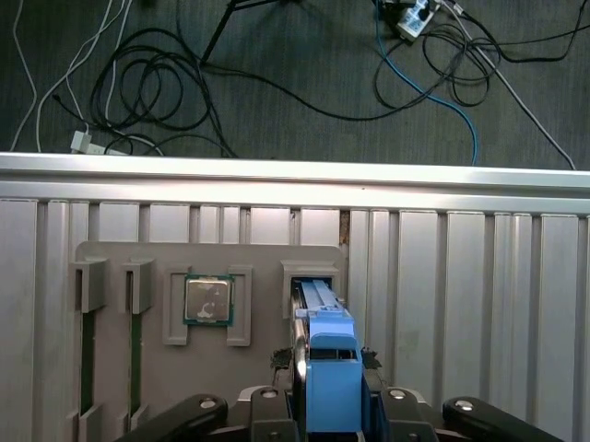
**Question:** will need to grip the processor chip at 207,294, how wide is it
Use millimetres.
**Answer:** 35 millimetres.

